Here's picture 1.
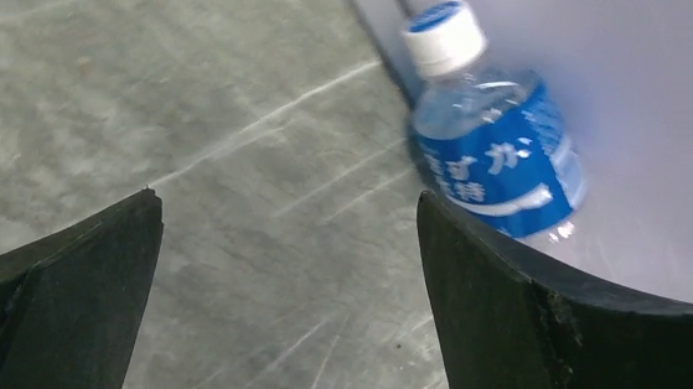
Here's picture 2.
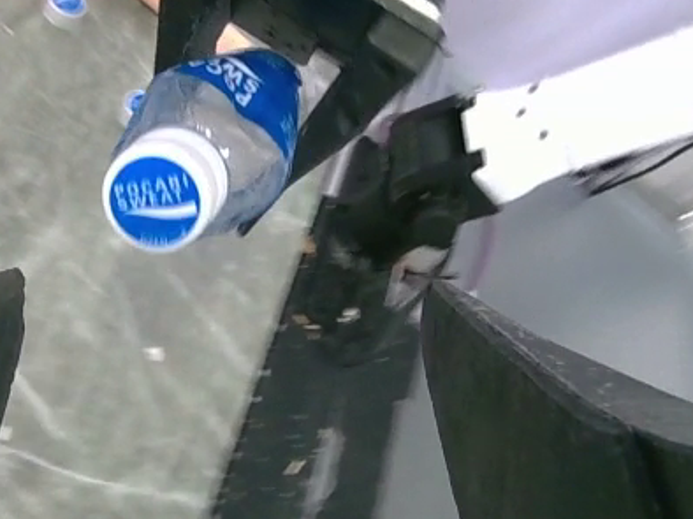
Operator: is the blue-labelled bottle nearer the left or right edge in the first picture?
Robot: right
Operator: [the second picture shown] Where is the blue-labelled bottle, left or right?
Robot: left
